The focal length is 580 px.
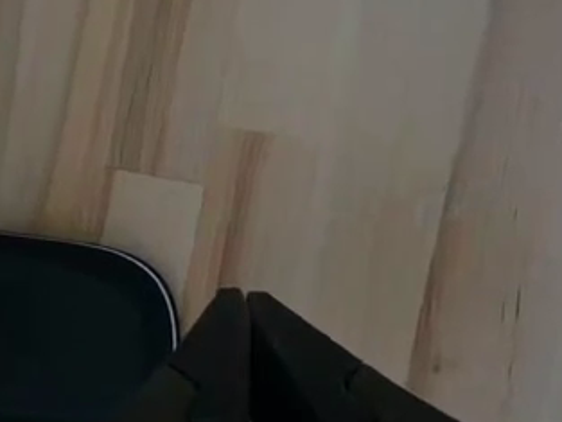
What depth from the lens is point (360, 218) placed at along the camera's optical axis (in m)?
0.235

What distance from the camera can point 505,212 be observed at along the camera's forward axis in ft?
0.746

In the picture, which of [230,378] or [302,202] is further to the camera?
[302,202]

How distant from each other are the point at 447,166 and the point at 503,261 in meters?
0.040

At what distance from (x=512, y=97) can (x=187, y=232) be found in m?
0.135

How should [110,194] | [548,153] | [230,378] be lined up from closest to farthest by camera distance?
[230,378], [548,153], [110,194]

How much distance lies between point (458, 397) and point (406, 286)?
0.045 meters

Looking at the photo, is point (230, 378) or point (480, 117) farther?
point (480, 117)

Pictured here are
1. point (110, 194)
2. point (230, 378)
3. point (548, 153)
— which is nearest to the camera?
point (230, 378)

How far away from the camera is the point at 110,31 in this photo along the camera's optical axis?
10.00 inches

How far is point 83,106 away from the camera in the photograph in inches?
10.09

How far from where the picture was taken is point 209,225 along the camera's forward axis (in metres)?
0.246

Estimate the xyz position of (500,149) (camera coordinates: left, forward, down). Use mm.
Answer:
(-79, 227, -22)

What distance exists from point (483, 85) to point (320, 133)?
2.41 inches

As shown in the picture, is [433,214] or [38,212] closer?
[433,214]

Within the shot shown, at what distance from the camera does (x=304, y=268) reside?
23.9 cm

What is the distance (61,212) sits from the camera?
0.258 meters

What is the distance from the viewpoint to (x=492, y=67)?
0.228 metres

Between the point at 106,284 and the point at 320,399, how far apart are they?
0.186 metres

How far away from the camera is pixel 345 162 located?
9.30 inches

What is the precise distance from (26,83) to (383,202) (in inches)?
6.74

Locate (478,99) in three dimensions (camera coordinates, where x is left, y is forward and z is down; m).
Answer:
(-0.071, 0.229, -0.041)

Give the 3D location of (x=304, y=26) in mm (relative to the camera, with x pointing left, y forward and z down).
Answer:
(-8, 239, -74)
